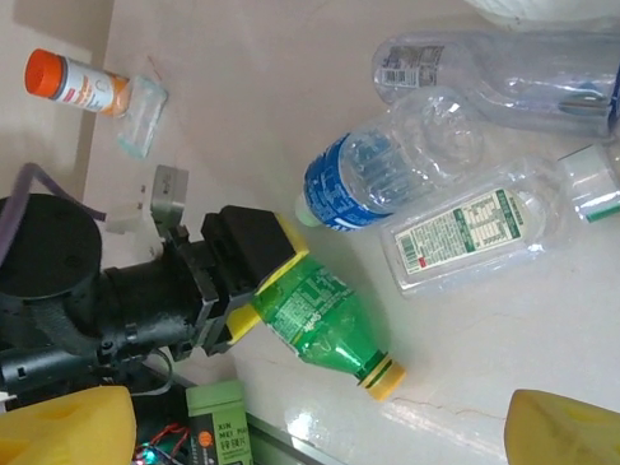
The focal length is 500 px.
How far is the fingertip position from the white-and-green label at pixel 481,228? A rough figure will do.
Answer:
21 cm
